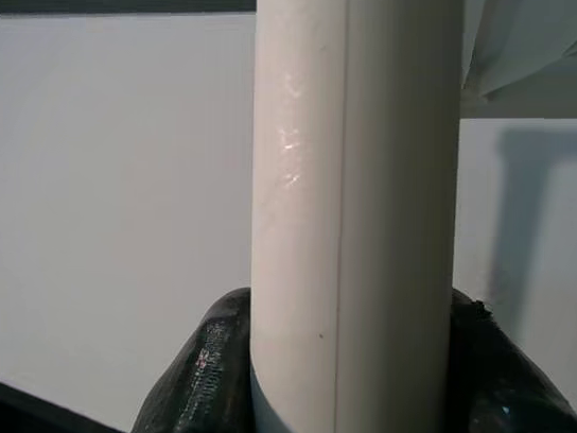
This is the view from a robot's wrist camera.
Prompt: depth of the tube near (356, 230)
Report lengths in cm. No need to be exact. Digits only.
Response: 6

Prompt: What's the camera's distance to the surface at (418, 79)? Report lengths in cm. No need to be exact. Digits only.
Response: 6

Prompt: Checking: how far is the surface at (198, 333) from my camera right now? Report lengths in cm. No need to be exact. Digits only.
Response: 7

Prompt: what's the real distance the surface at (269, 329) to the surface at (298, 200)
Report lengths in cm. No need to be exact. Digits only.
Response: 2

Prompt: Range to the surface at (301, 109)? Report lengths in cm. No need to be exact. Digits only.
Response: 6

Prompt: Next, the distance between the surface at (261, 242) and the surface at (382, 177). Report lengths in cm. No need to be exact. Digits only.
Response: 2

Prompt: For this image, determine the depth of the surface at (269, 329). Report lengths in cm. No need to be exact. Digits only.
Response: 6

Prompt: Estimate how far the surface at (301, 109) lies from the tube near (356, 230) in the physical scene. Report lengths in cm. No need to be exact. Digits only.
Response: 2

